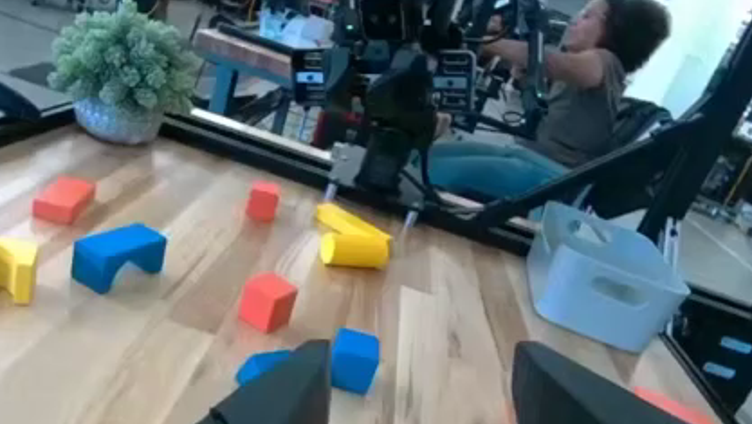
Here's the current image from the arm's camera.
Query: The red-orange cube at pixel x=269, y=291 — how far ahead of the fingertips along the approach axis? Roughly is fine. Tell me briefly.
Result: Estimated 30 centimeters.
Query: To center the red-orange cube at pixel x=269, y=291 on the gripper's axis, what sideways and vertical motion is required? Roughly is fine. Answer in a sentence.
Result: It's 9 centimeters left and 11 centimeters down in the gripper's frame.
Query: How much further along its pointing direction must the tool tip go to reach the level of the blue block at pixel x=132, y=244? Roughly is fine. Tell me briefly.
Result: Roughly 30 centimeters ahead of the tips.
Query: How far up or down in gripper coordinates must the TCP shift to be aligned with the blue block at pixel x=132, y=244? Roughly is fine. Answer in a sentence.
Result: For the arm to point straight at the blue block at pixel x=132, y=244, its up/down shift in the gripper's own frame is 7 centimeters down.
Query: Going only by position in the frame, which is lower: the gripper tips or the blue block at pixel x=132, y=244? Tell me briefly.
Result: The gripper tips are lower in the frame.
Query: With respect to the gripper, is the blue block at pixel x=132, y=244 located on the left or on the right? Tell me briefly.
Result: Easy: left.
